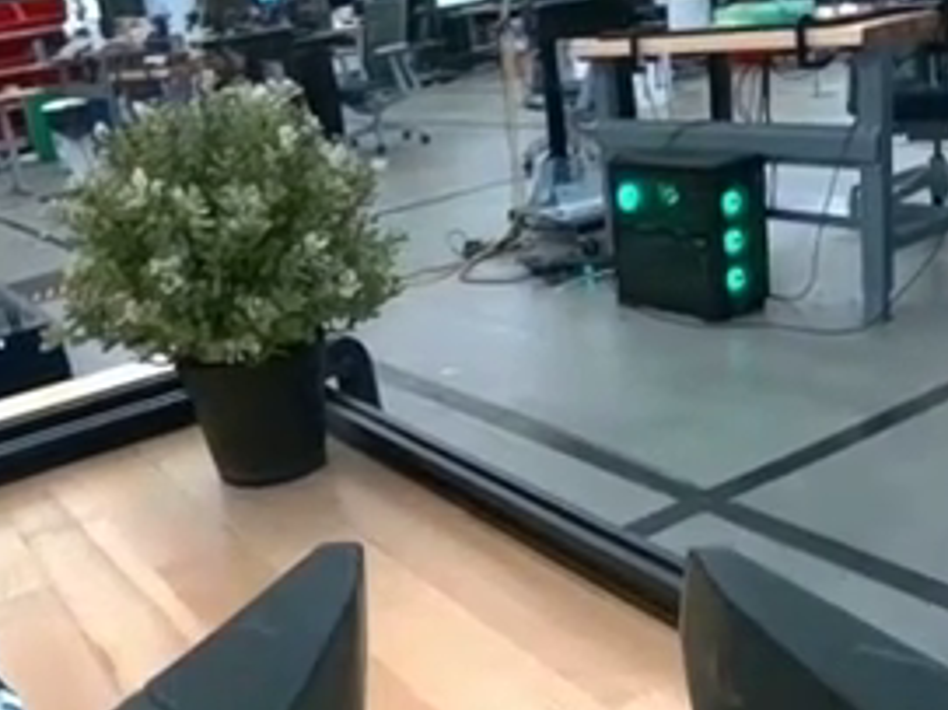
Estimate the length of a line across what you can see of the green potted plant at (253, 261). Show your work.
Real size: about 15.2 cm
Opposite edges: (162, 356), (355, 158)
Apparent size = sqrt((355 - 162)^2 + (356 - 158)^2) = 277 px
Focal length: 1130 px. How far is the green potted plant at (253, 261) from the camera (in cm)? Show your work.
Depth = focal length * real size / apparent size = 1130 * 15.2 / 277 = 62.0 cm
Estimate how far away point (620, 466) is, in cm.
275.0
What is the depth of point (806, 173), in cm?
408.5
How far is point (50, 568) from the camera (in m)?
0.595
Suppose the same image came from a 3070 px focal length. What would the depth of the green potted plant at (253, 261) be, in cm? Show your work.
Depth = focal length * real size / apparent size = 3070 * 15.2 / 277 = 168.5 cm
